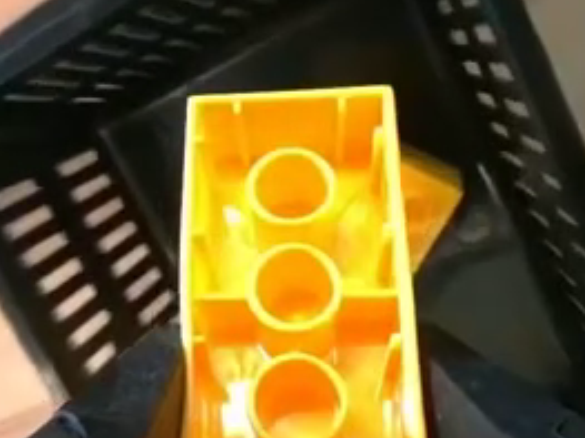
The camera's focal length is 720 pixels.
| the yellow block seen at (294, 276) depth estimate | 10.0 cm |
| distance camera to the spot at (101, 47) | 13.8 cm |
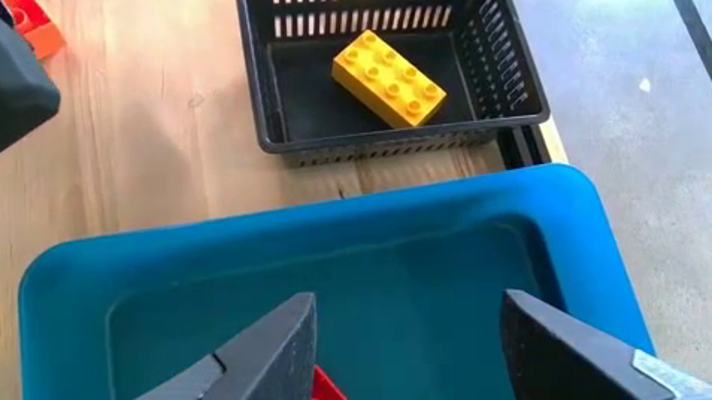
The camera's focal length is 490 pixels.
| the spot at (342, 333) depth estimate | 26.1 cm |
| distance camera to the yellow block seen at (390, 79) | 30.2 cm |
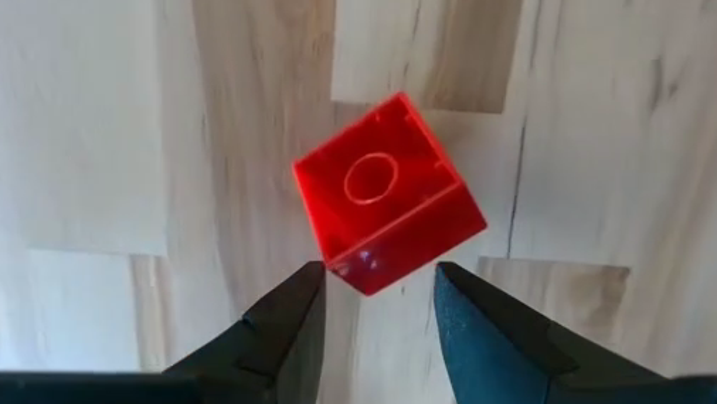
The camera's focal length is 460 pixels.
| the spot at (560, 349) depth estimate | 6.6 cm |
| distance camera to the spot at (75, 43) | 11.4 cm |
